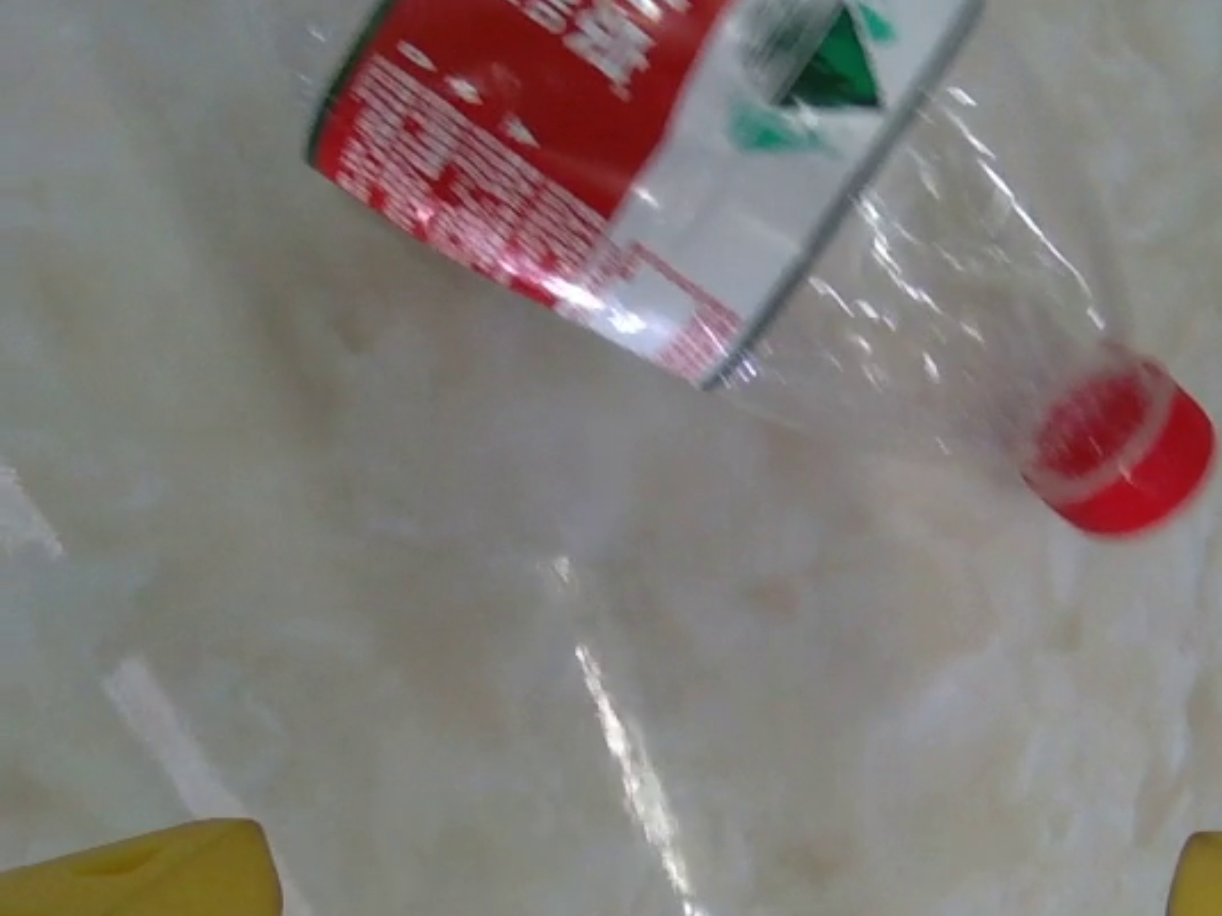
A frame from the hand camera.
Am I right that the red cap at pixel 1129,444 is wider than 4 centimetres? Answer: no
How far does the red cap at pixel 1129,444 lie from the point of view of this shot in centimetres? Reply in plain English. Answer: Close to 15.6 centimetres.
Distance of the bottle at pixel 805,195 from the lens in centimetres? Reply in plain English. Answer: Somewhere near 12.9 centimetres.
